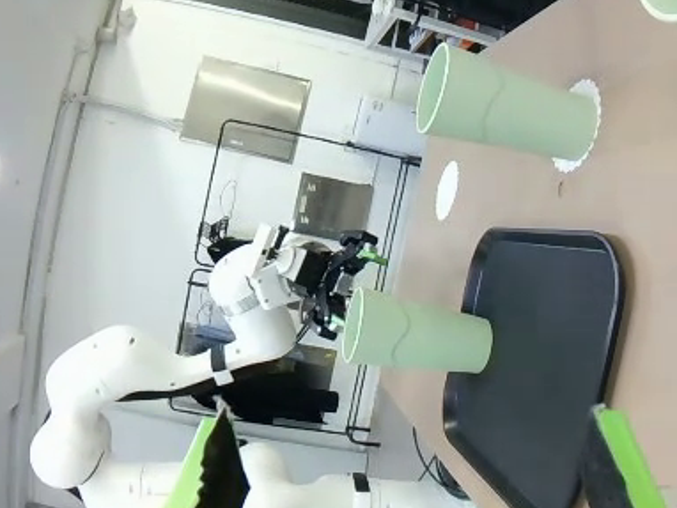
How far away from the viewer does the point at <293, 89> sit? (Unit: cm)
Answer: 430.3
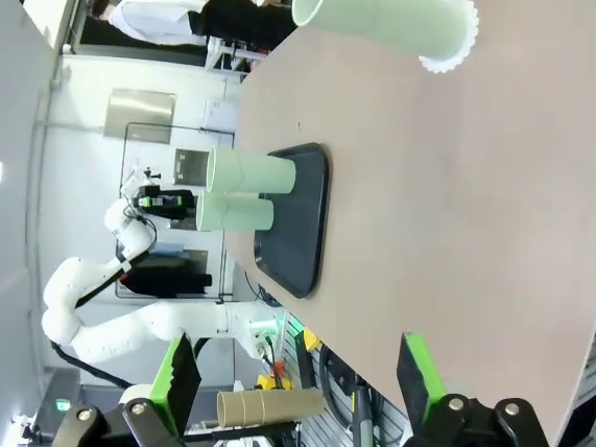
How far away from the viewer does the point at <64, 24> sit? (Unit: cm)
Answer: 350.9
